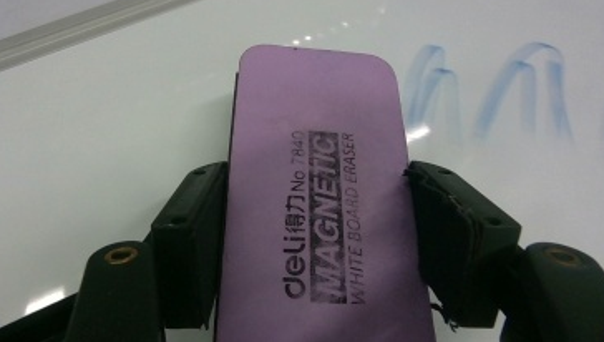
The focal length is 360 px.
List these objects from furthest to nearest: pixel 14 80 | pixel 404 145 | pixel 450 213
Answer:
pixel 14 80
pixel 404 145
pixel 450 213

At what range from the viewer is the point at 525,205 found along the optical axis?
130 mm

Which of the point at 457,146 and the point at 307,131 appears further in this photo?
the point at 457,146

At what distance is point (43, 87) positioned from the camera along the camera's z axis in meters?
0.146

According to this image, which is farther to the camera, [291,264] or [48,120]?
[48,120]

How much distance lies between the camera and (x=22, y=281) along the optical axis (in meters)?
0.111

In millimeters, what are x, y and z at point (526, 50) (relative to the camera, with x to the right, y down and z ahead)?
(98, -53, 163)

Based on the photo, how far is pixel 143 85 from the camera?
5.81 inches

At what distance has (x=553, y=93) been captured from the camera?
0.153 m

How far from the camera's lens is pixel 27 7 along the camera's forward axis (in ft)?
0.587

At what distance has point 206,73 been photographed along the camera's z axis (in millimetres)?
151

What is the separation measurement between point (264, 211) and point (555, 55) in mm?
155

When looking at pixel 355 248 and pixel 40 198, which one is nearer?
pixel 355 248

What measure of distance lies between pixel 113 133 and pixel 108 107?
0.044ft

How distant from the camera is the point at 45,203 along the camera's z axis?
0.123 m

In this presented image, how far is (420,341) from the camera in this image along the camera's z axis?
76 mm

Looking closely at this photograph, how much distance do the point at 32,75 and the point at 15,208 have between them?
62 millimetres

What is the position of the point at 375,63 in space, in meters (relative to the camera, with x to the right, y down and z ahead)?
(0.021, -0.031, 0.106)

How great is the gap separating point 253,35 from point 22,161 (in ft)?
0.348

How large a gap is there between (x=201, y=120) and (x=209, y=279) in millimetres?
81

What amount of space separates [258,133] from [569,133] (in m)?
0.127

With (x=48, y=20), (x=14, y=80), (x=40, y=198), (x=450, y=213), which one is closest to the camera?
(x=450, y=213)

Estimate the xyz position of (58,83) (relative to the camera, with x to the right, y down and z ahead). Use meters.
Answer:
(-0.103, -0.037, 0.147)
